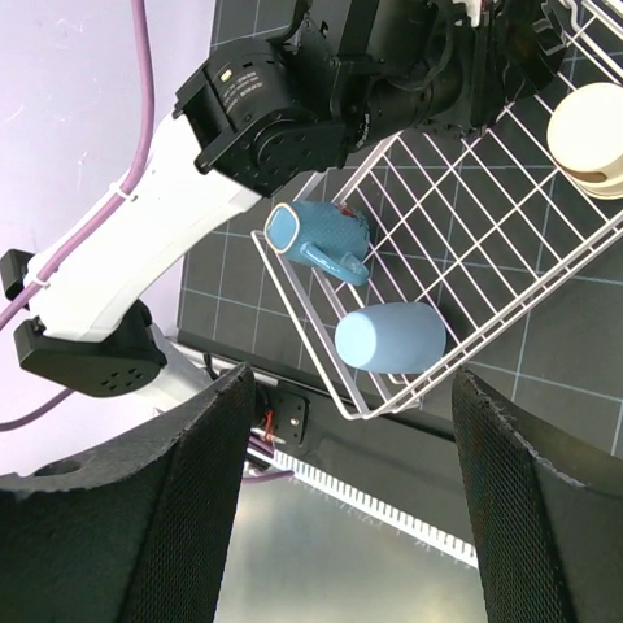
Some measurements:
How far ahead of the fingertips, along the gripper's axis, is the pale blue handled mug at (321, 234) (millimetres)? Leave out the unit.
335
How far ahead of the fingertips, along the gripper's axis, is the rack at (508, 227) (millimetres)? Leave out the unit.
337
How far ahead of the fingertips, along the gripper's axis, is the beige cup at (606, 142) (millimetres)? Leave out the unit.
246
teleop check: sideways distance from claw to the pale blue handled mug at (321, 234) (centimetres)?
4.2 left
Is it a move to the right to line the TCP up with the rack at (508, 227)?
Yep.
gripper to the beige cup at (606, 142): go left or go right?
right
